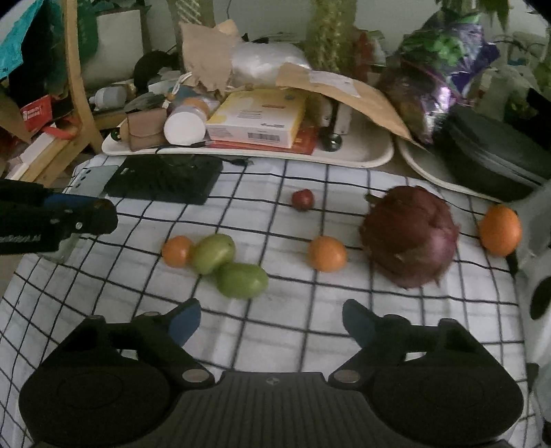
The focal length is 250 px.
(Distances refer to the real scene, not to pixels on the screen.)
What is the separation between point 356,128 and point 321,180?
11.7 cm

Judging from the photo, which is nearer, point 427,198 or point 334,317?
point 427,198

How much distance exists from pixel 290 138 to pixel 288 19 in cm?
64.2

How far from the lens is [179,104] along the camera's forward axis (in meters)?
0.28

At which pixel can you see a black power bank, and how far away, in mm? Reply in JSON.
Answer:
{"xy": [165, 179], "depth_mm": 270}

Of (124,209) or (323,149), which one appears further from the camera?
(323,149)

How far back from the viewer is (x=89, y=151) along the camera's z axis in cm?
68.7

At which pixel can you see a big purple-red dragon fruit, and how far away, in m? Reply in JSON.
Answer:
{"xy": [410, 236], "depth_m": 0.149}

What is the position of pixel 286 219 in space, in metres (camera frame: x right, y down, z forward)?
(0.013, -0.020, 0.238)

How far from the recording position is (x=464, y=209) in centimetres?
23.5

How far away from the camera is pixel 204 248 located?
195 millimetres

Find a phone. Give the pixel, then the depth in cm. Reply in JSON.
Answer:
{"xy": [93, 179], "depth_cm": 28.8}

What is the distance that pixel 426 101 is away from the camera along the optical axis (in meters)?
0.24

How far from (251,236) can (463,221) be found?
22.8 cm

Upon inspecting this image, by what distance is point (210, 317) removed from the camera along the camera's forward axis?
186mm

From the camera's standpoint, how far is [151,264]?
216mm

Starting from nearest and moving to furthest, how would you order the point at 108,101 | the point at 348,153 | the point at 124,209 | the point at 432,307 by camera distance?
the point at 432,307, the point at 124,209, the point at 348,153, the point at 108,101

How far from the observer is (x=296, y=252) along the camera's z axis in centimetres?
21.7

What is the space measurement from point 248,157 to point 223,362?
0.22 meters

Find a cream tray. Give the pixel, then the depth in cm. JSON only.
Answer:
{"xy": [362, 157], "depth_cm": 28.0}

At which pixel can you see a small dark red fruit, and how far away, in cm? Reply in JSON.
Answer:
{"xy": [303, 199], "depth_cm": 23.5}

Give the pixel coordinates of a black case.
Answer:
(496, 155)

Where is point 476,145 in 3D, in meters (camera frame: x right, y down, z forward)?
(0.221, -0.102, 0.199)
